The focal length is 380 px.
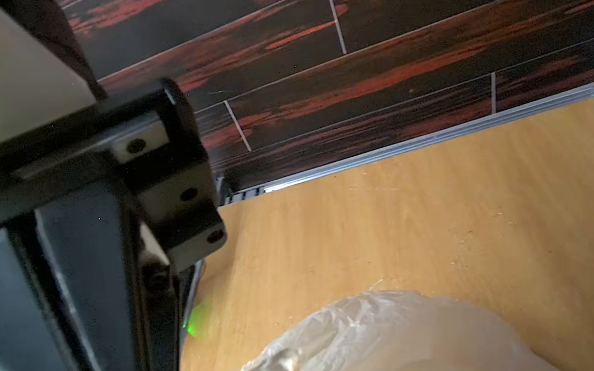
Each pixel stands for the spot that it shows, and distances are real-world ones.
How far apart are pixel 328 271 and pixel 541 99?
0.493 metres

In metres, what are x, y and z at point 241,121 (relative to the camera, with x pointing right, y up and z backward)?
(-0.107, 0.113, -0.721)

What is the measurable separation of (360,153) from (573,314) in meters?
0.444

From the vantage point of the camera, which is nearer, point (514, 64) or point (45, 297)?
point (45, 297)

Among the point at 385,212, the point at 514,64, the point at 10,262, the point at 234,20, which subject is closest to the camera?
the point at 10,262

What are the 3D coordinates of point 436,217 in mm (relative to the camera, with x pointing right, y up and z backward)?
(194, -42, -531)

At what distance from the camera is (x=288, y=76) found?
66.8 cm

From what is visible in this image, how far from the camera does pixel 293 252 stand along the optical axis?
574 mm

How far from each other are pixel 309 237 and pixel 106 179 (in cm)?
50.2

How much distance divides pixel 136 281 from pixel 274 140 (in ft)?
2.166

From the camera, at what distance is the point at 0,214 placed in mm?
90

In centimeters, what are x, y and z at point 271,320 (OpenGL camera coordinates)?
(-3.4, -16.9, -49.8)

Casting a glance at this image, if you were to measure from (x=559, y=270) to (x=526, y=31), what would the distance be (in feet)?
1.251

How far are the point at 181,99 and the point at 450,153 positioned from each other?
57.0 centimetres

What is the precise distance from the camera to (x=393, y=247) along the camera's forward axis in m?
0.518

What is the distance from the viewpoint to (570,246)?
43.5cm

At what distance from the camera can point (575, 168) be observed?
51.0 cm

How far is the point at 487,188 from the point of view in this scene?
535 mm

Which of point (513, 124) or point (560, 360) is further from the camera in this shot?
point (513, 124)

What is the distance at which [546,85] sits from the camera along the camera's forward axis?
674 millimetres

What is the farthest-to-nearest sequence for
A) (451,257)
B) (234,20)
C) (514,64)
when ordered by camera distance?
1. (514,64)
2. (234,20)
3. (451,257)

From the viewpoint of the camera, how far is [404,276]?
1.571 feet
